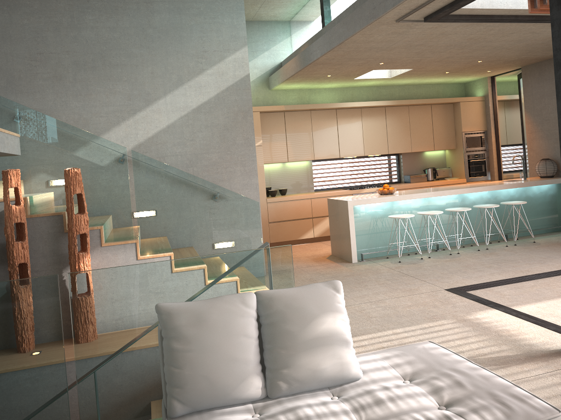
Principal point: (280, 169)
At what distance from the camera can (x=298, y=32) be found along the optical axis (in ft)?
29.8

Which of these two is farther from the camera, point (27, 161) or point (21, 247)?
point (27, 161)

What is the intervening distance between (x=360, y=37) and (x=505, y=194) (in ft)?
12.9

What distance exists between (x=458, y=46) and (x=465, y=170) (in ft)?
12.4

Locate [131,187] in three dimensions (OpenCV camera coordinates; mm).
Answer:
(-1890, 227, 6129)

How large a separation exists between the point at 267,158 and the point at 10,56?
4.51m

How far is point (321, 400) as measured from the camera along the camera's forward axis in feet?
7.39

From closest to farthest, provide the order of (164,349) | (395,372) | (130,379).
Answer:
1. (164,349)
2. (395,372)
3. (130,379)

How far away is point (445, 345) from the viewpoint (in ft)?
12.3

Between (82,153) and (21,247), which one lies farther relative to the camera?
(82,153)

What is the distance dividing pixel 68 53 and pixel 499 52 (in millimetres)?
6155

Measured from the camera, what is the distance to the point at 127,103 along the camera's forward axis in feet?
20.1

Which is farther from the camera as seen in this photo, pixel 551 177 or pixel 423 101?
pixel 423 101

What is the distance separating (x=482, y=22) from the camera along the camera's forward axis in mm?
5535

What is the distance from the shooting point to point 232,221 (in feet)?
16.9

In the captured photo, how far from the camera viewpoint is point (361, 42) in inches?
240

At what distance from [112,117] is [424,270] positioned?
440 cm

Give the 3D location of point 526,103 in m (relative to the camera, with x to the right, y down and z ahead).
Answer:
(4.55, -1.22, 8.94)

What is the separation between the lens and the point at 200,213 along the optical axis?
505cm

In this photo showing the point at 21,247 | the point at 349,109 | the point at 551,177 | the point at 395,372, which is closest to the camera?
the point at 395,372

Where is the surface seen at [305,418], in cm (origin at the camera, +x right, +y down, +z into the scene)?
(11, 106, 205)

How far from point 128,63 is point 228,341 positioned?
4.75 meters

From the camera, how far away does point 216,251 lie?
5.09 m
